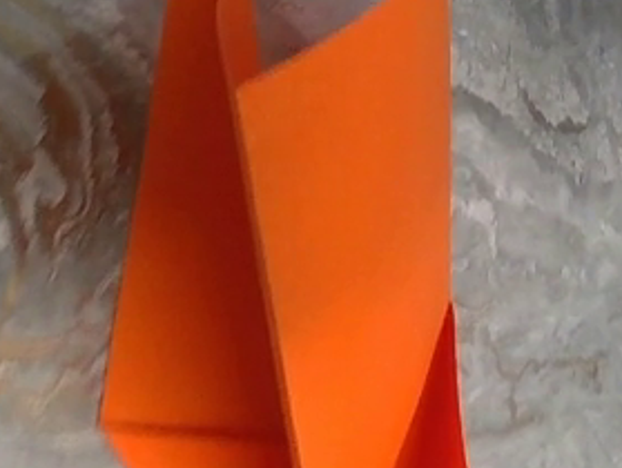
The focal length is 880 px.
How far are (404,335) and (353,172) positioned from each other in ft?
0.15

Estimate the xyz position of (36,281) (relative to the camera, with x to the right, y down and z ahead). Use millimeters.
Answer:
(-44, 8, 141)

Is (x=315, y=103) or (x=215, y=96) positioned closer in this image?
(x=315, y=103)

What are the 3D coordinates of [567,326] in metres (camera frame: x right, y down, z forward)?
(0.080, 0.029, 0.273)

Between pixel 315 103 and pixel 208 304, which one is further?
pixel 208 304

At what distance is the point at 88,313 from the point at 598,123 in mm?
195

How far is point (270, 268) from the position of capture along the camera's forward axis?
12.0 centimetres

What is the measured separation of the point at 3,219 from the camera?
0.14 m

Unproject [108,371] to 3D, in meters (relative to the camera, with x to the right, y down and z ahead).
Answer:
(-0.035, 0.024, 0.151)

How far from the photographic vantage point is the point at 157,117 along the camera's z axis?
15.7cm

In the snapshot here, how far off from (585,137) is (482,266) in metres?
0.07

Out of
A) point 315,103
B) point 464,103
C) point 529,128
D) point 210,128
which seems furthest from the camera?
point 529,128

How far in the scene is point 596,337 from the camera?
288mm

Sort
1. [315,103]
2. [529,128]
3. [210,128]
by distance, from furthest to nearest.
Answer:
1. [529,128]
2. [210,128]
3. [315,103]

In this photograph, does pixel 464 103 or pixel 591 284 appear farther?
pixel 591 284

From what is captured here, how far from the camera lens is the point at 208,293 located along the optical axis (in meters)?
0.17

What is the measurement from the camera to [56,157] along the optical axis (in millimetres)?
143

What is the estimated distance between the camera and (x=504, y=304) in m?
0.25

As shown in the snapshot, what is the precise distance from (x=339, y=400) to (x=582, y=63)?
0.17 m

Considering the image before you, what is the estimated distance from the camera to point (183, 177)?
162 millimetres

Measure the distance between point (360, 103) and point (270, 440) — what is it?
0.08 metres

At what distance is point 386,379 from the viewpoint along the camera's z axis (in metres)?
0.16

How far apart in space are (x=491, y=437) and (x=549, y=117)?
0.10 meters
